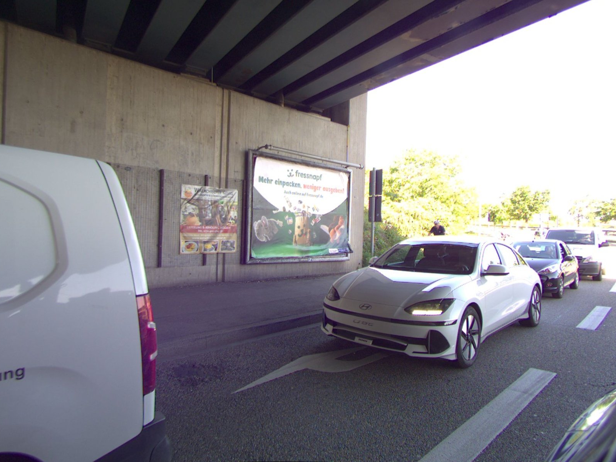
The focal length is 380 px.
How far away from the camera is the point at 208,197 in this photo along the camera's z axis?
342 inches

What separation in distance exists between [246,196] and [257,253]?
1.39 metres

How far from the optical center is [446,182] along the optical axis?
186 feet

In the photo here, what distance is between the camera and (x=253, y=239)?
9.46 meters

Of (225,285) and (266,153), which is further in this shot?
(266,153)

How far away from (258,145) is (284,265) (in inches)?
122

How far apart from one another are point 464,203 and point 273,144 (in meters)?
56.4

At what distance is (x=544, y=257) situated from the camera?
33.2ft

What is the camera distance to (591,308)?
8.16m

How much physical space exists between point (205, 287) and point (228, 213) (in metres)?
1.87

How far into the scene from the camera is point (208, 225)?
8.66 metres

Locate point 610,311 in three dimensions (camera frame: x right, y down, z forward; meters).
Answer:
(5.91, 1.52, 7.89)

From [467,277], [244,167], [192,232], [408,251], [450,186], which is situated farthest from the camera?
[450,186]

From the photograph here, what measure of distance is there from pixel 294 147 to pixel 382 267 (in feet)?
19.1

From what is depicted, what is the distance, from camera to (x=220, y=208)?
8874mm

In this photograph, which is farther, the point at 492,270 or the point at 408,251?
the point at 408,251

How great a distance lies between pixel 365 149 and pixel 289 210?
12.6 feet

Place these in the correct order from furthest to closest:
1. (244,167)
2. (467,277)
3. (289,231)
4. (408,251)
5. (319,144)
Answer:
1. (319,144)
2. (289,231)
3. (244,167)
4. (408,251)
5. (467,277)

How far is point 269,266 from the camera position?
32.6ft

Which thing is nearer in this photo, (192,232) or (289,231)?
(192,232)

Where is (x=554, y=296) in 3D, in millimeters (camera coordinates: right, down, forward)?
(5968, 1532, 9705)

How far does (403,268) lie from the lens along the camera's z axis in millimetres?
5448

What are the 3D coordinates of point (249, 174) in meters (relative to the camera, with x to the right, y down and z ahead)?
(-1.46, -1.34, 9.32)
